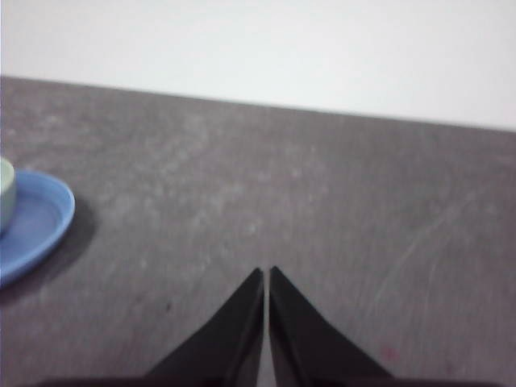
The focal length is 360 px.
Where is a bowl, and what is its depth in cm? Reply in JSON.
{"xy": [6, 193], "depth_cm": 29.1}
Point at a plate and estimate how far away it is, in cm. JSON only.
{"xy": [36, 222], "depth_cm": 34.7}
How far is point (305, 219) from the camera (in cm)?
38.2
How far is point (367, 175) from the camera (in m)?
0.481
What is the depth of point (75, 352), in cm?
23.6
